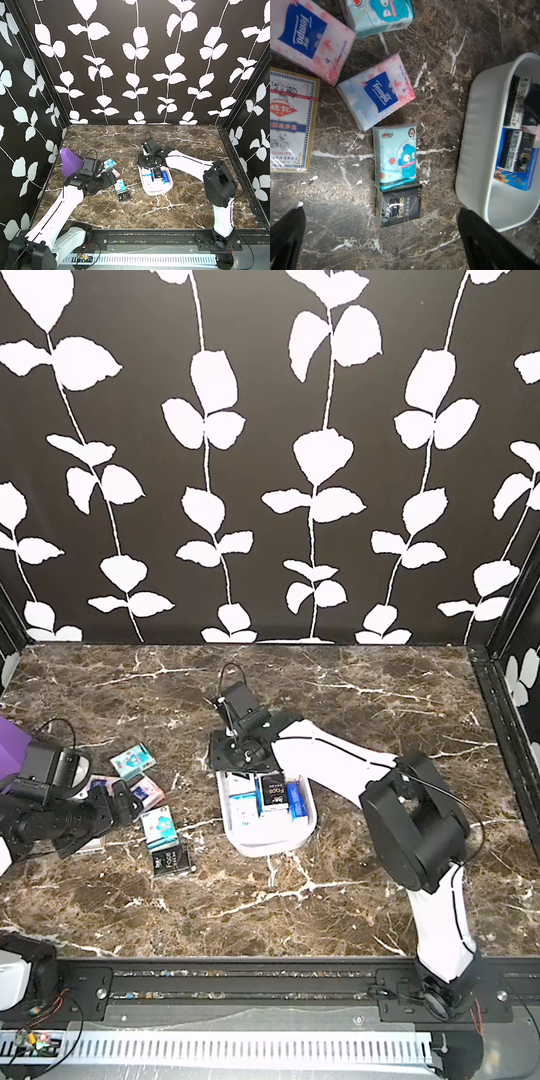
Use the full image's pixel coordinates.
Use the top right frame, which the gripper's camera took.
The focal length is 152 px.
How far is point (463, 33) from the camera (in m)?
0.235
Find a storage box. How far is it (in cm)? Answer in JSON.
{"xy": [474, 140], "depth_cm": 23.0}
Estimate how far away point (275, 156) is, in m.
0.140
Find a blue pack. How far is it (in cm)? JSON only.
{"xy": [516, 178], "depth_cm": 27.4}
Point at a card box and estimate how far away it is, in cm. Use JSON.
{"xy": [275, 117], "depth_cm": 13.6}
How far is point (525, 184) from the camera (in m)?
0.265
